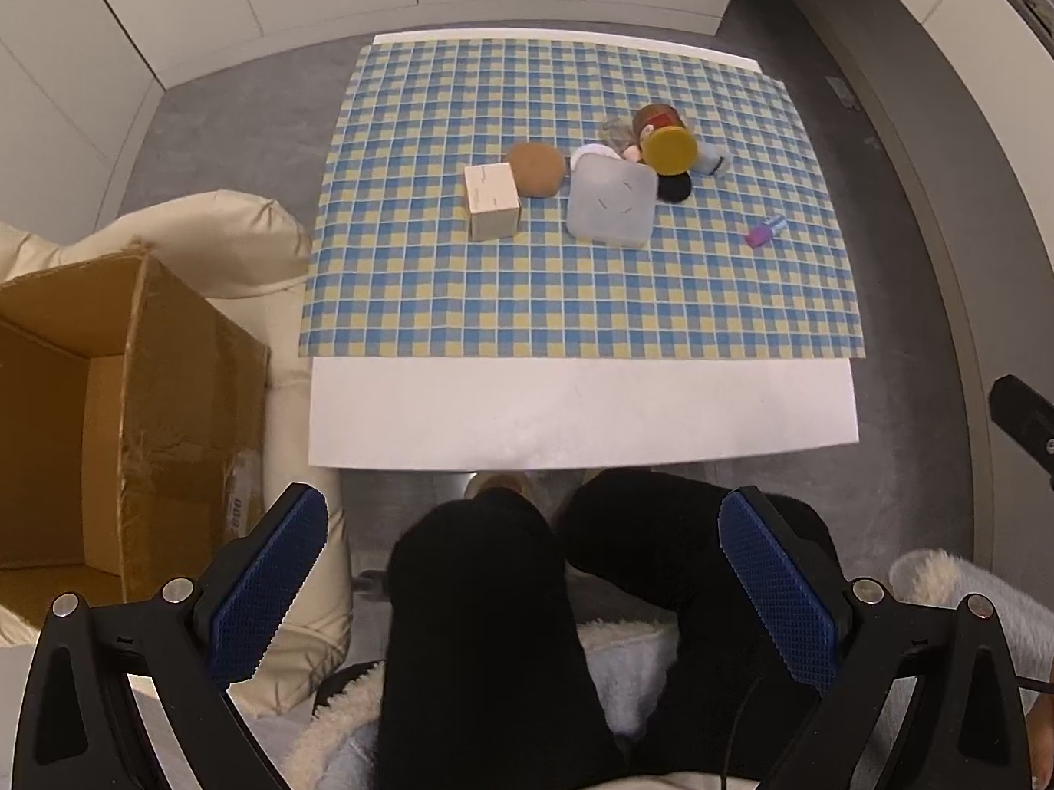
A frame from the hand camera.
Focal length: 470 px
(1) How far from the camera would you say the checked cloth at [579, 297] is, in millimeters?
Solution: 424 mm
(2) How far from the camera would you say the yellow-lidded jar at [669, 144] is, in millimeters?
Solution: 410 mm
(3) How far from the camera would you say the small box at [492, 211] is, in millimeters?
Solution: 386 mm
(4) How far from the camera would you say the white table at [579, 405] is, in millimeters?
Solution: 401 mm
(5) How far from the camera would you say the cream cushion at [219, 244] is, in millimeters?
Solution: 380 mm
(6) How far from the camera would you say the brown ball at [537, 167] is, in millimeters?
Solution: 441 mm
